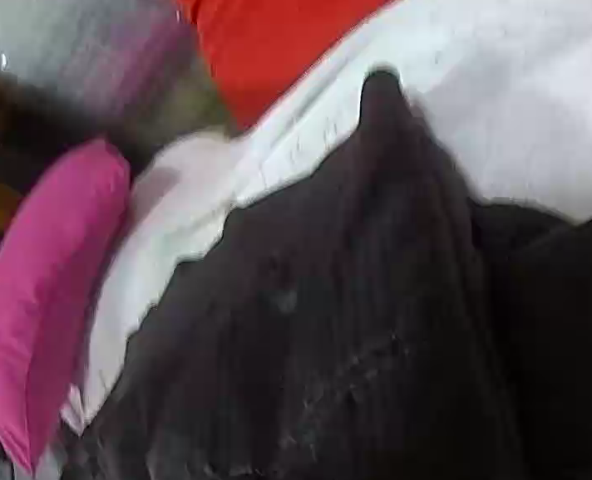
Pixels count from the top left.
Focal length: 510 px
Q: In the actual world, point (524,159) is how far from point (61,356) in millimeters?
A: 519 millimetres
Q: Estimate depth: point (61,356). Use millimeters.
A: 524 millimetres
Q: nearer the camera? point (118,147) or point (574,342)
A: Point (574,342)
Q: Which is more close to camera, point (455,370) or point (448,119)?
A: Point (455,370)
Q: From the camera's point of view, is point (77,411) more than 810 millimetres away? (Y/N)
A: N
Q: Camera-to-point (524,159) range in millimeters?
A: 175 millimetres
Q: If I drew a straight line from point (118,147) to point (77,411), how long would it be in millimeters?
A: 522 millimetres
